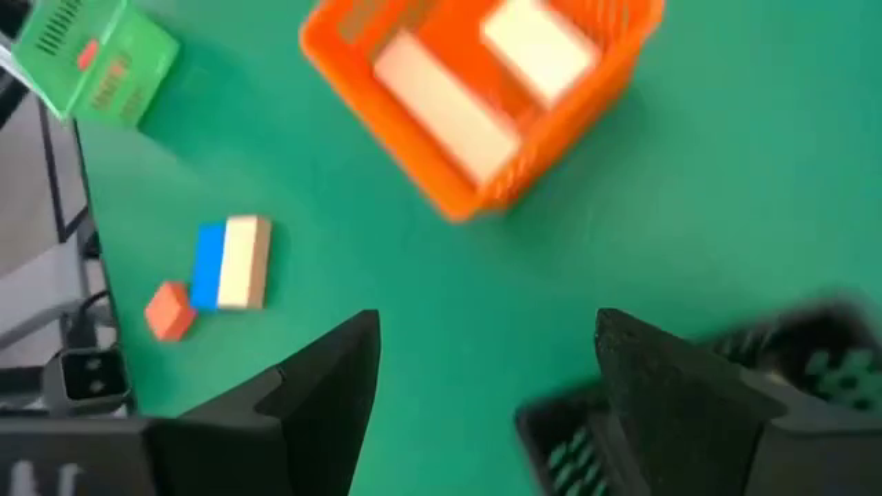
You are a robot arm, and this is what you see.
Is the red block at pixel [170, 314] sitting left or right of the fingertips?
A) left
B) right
A) left
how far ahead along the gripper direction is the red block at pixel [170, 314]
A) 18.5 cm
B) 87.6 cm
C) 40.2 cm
A) 18.5 cm
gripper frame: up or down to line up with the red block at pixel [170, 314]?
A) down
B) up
A) down
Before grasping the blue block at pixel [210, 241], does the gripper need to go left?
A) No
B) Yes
B) Yes
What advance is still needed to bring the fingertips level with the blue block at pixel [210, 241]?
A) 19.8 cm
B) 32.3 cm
A) 19.8 cm
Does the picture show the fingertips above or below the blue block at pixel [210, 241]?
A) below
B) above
A) below
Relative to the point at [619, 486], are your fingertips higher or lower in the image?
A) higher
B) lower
A) higher
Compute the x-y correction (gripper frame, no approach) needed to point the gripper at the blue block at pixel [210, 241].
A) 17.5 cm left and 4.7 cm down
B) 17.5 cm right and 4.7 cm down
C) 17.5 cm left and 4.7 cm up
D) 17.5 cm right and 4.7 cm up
A) 17.5 cm left and 4.7 cm down
